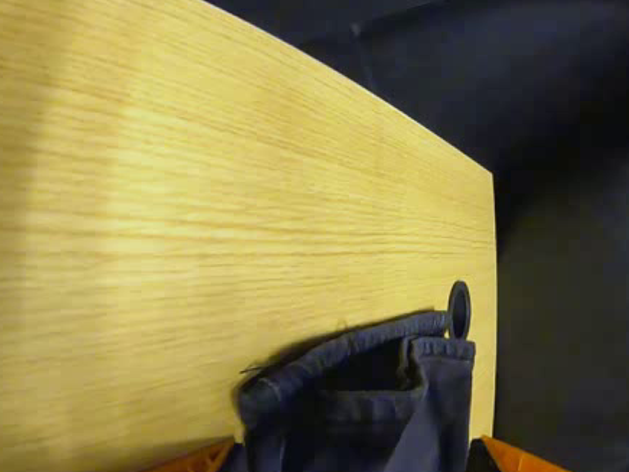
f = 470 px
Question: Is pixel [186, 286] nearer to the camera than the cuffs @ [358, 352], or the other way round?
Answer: pixel [186, 286]

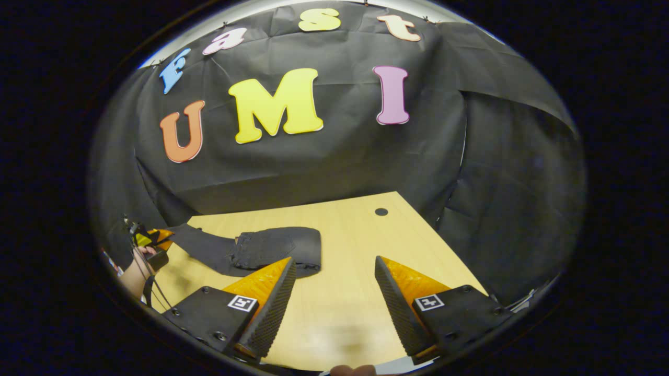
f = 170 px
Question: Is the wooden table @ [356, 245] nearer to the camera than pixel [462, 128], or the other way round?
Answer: the wooden table @ [356, 245]

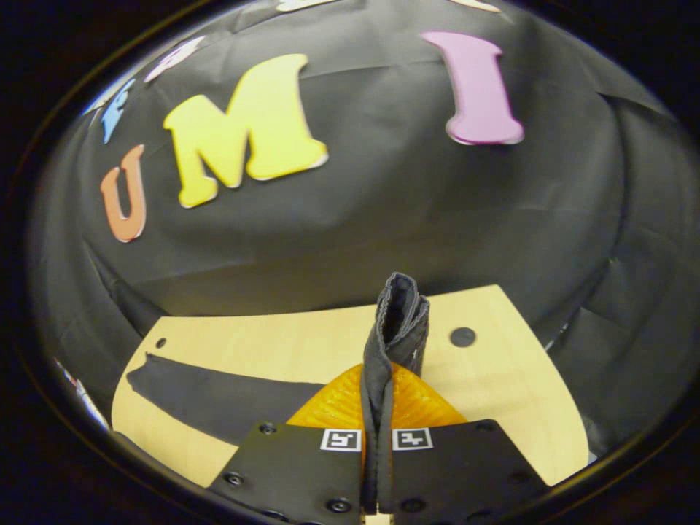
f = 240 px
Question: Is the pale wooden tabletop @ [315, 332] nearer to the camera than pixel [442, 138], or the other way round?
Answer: pixel [442, 138]

